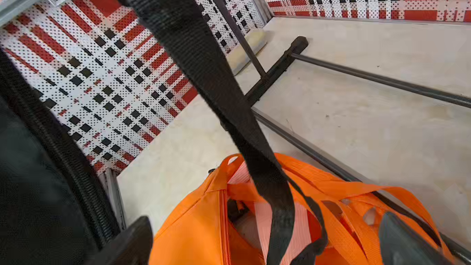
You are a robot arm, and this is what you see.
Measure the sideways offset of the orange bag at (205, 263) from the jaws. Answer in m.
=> Left: 0.069 m
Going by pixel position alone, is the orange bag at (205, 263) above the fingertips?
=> No
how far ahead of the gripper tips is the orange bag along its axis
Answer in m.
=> ~0.104 m
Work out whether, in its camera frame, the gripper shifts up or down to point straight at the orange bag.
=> Down
